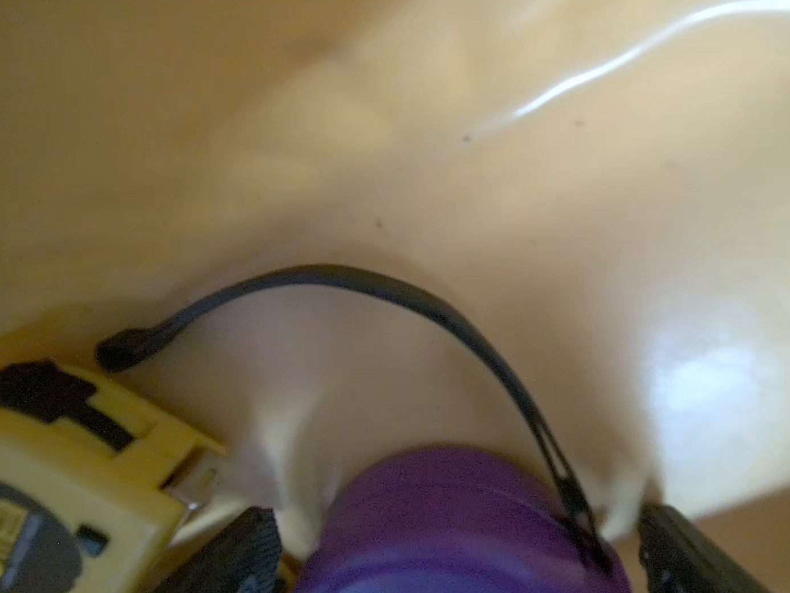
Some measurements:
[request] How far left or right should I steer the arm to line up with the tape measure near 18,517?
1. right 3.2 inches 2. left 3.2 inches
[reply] 2. left 3.2 inches
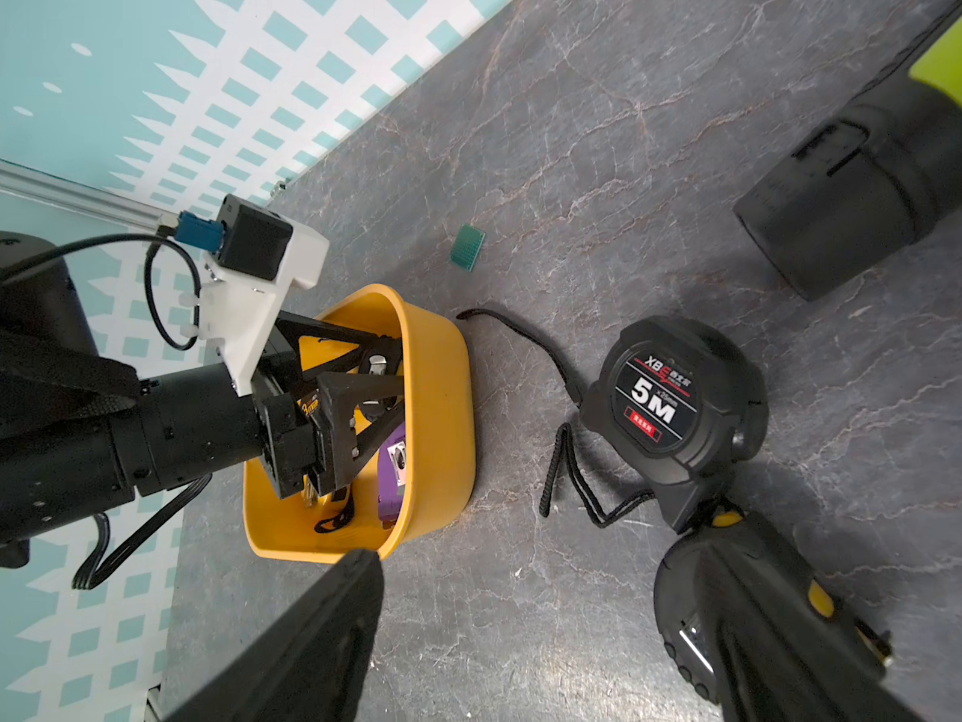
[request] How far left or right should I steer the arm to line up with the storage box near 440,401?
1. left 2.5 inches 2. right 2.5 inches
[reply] 1. left 2.5 inches
